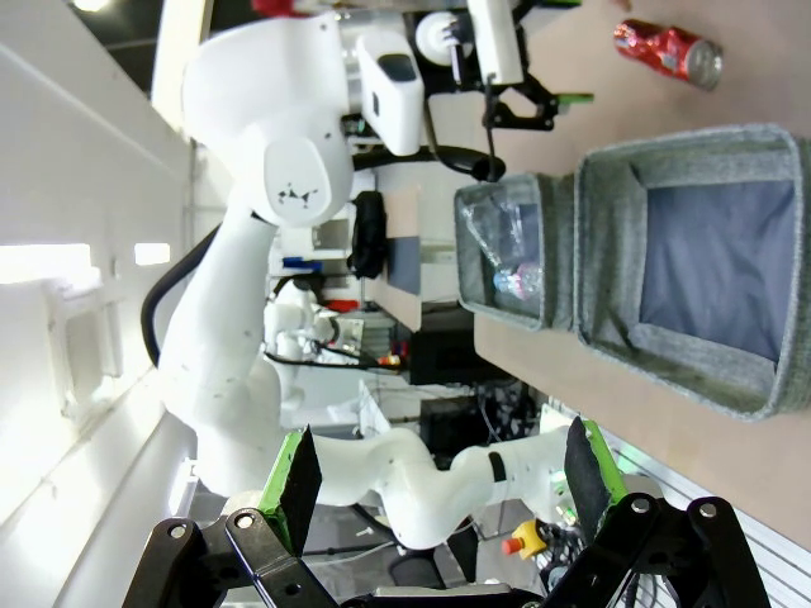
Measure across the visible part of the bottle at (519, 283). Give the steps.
True size ~ 4.6 cm
Edges: (515, 270), (524, 300)
Apparent size = sqrt((524 - 515)**2 + (300 - 270)**2) = 31 px
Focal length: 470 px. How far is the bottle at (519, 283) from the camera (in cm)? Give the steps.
Depth = focal length * true size / apparent size = 470 * 4.6 / 31 = 69.7 cm
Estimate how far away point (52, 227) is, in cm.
201.3
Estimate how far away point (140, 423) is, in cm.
318.4
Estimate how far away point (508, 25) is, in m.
0.243
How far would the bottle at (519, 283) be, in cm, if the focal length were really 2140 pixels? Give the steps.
Depth = focal length * true size / apparent size = 2140 * 4.6 / 31 = 317.5 cm
